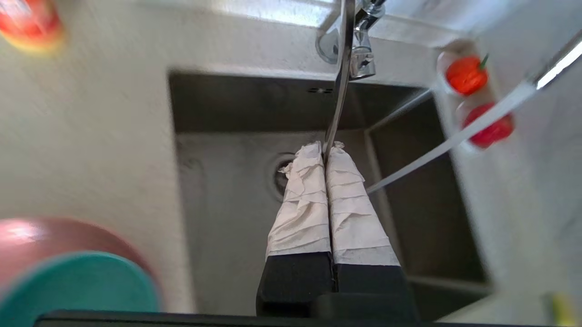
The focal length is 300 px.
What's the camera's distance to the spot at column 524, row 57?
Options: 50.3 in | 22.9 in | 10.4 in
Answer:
22.9 in
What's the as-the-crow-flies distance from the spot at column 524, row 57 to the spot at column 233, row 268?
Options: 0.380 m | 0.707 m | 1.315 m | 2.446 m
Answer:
0.707 m
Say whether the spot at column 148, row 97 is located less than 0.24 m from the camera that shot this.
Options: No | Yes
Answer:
No
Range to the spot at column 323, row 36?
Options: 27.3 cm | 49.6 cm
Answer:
49.6 cm
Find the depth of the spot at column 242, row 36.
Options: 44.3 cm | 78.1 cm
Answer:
44.3 cm
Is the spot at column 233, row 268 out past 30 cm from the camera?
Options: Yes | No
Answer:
Yes
